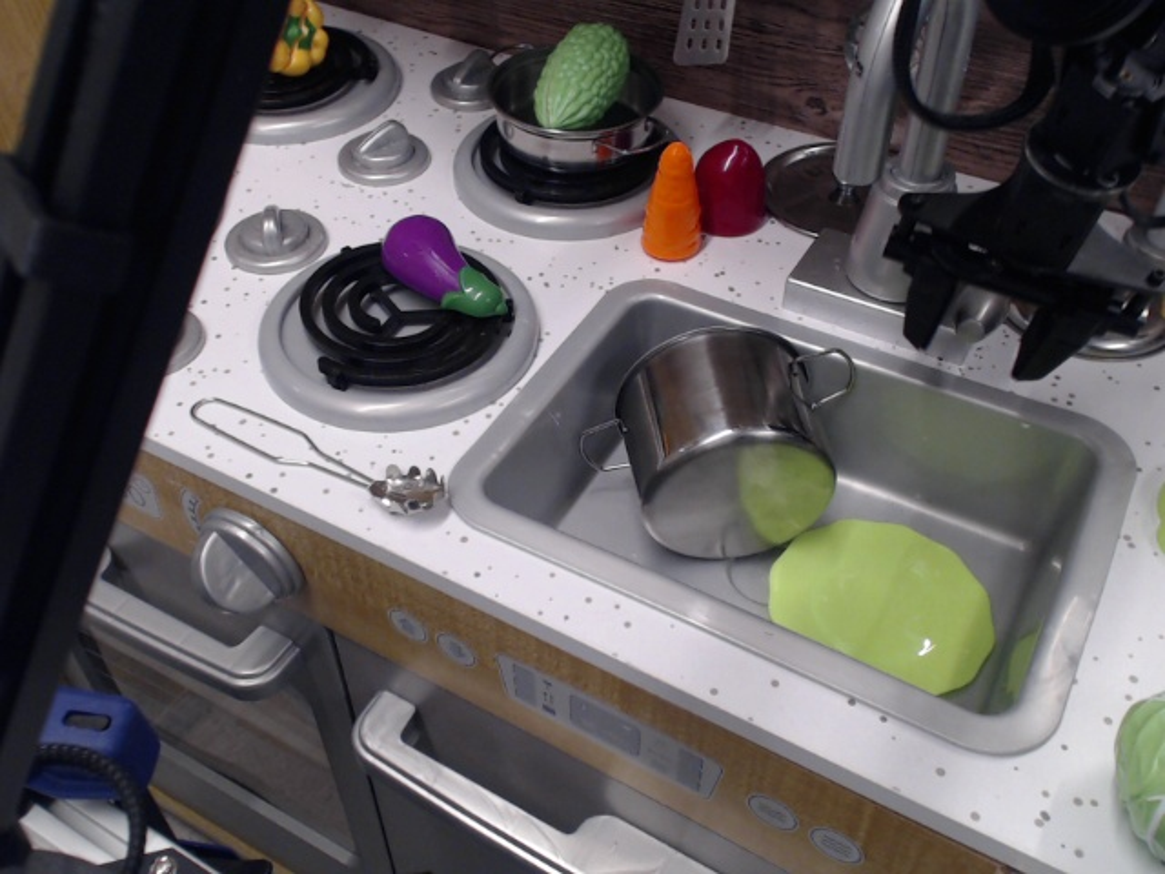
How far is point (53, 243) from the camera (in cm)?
13.8
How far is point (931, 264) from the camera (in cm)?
43.5
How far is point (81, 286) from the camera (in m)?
0.142
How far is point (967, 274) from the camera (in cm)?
44.4
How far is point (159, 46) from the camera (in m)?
0.132
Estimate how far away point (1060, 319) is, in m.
0.434
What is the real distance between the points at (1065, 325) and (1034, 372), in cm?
3.3
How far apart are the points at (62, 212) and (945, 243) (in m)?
0.366
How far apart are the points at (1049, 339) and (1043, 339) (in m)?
0.008
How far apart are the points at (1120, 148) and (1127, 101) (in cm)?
1.7
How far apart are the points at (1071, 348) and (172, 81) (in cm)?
39.3
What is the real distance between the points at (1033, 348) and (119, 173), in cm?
41.0
